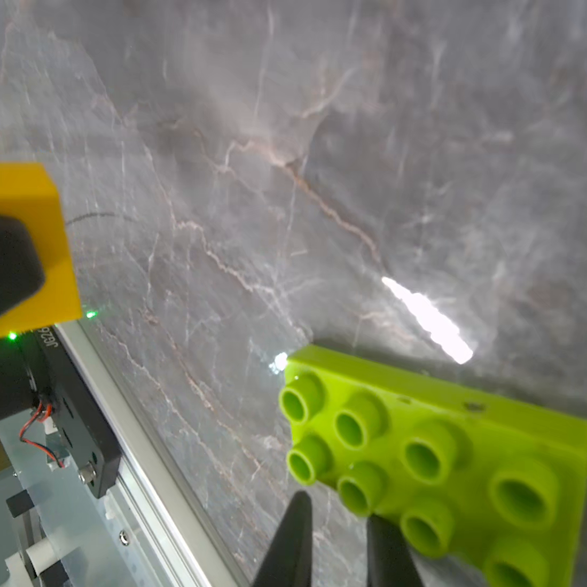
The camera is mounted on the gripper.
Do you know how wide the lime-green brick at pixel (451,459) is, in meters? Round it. Around 0.03 meters across.
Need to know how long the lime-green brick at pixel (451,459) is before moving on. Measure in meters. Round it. Maybe 0.06 meters.
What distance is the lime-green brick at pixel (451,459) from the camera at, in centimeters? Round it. It's 6 centimeters away.
